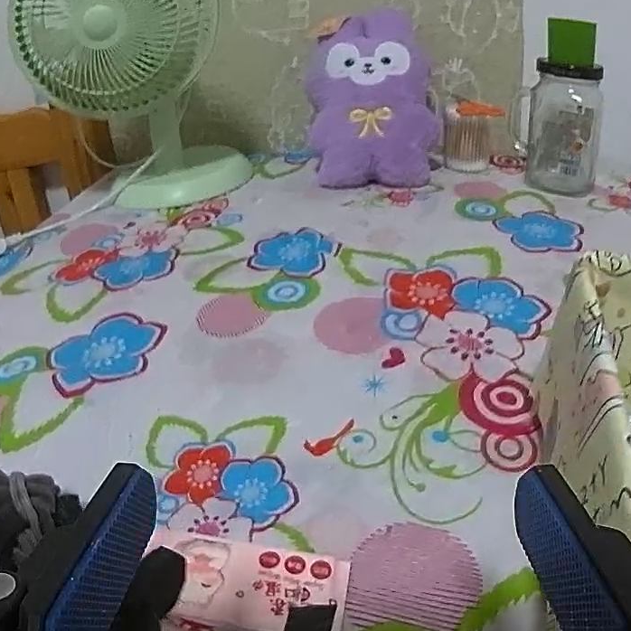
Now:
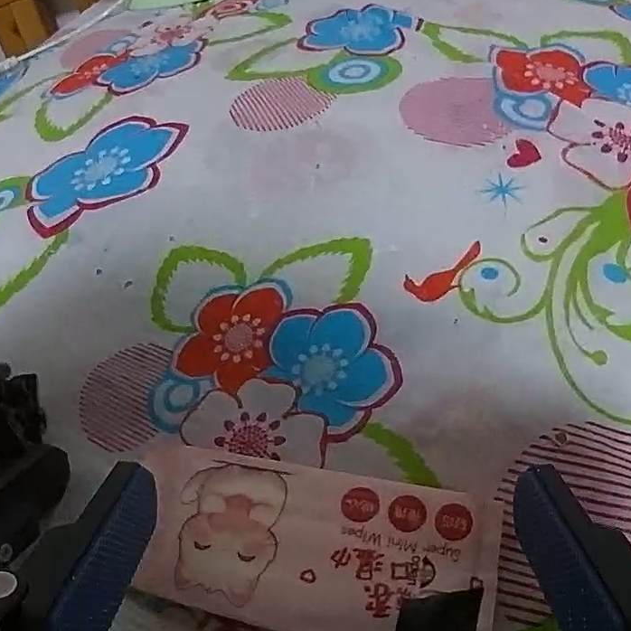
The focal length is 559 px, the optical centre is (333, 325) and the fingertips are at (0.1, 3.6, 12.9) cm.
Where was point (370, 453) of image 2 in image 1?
[277, 536]
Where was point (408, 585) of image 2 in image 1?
[294, 600]
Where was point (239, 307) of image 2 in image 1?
[203, 456]
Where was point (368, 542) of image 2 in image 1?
[273, 578]
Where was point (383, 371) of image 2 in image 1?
[288, 494]
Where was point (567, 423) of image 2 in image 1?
[394, 522]
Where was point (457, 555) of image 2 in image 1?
[322, 586]
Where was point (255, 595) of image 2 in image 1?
[210, 604]
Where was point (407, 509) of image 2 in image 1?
[295, 562]
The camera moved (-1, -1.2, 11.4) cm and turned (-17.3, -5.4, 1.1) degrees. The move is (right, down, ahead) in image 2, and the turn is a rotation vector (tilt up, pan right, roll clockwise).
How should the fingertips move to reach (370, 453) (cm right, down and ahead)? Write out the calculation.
Same point in image 1: (277, 536)
Lens distortion: too large to triangulate
Estimated depth ≈ 13.9 cm
Right of the camera = (x - centre x) * depth / focal length = (370 - 333) * 13.9 / 559 = 0.9 cm
Down from the camera = (y - centre y) * depth / focal length = (453 - 325) * 13.9 / 559 = 3.2 cm
Offset = (right, down, depth) - fingertips = (0.9, 3.2, 13.9) - (0.1, 3.6, 12.9) = (0.8, -0.4, 1.0) cm
If I closed now, would that point be between the fingertips? maybe
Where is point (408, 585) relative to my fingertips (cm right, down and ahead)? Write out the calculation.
Same point in image 1: (294, 600)
Lens distortion: too large to triangulate
Estimated depth ≈ 11.0 cm
Right of the camera ≈ 1.6 cm
Down from the camera ≈ 5.6 cm
Offset = (right, down, depth) - fingertips = (1.6, 5.6, 11.0) - (0.1, 3.6, 12.9) = (1.5, 2.0, -1.9) cm
If I closed now, would that point be between the fingertips? maybe
